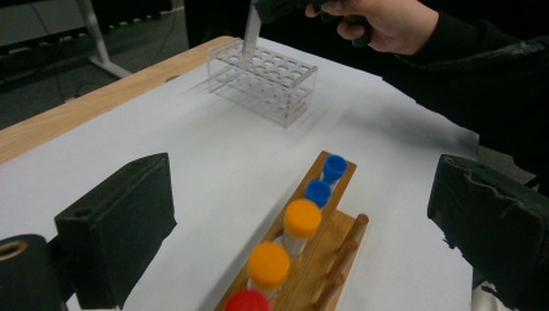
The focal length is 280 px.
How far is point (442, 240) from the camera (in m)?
0.307
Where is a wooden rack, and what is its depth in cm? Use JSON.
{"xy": [310, 293], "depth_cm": 23.9}
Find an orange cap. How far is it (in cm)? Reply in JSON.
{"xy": [302, 215], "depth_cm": 16.2}
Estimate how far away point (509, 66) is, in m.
0.321
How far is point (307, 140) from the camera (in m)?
0.411
